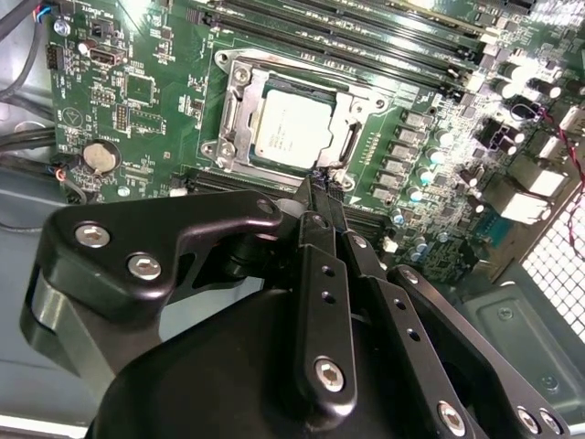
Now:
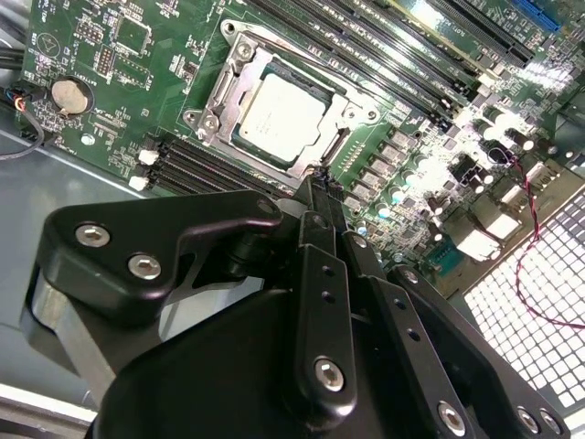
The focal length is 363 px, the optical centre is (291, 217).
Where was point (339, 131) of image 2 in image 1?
[351, 127]
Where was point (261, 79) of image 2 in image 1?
[264, 97]
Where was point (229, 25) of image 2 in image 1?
[222, 55]
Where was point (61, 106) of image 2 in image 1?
[94, 167]
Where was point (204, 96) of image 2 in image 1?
[215, 126]
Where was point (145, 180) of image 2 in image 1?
hidden
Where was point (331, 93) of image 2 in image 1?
[334, 93]
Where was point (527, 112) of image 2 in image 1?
[546, 58]
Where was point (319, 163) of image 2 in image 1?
[339, 162]
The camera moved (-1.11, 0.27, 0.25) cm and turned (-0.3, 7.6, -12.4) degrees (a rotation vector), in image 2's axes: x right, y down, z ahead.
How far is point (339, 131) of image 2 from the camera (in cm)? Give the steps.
In image 1: (351, 127)
Lens distortion: small
Corrected for the turn = (351, 127) rotated by (0.3, -7.6, 12.4) degrees = (320, 136)
Shift in x = 320 - 339 = -19 px
Pixels from centre = 320 - 291 = 29 px
Depth = (focal length * move right - pixels from centre * move ahead) / shift = (363 * (-1.11) - 29 * 0.25) / (-19) = (-402.93 - 7.25) / (-19) = -410.18 / (-19) = 21.6 cm
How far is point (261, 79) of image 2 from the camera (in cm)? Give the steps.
In image 1: (264, 97)
Lens distortion: small
Corrected for the turn = (264, 97) rotated by (0.3, -7.6, 12.4) degrees = (242, 85)
Shift in x = 242 - 261 = -19 px
Pixels from centre = 242 - 291 = -49 px
Depth = (focal length * move right - pixels from centre * move ahead) / shift = (363 * (-1.11) - (-49) * 0.25) / (-19) = (-402.93 - (-12.25)) / (-19) = -390.68 / (-19) = 20.6 cm
